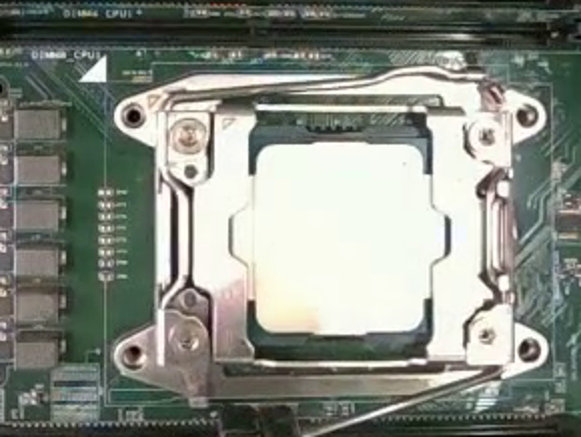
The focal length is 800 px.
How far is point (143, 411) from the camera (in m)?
0.184
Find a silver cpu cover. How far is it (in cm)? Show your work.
Pixel: (373, 233)
Edge pixels: (156, 238), (512, 230)
Apparent span = sqrt((512 - 156)**2 + (238 - 230)**2) = 356 px
Actual span ~ 8.3 cm
Distance = focal length * actual span / apparent span = 800 * 8.3 / 356 = 18.7 cm
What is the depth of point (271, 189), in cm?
18.0
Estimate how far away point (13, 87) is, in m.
0.185
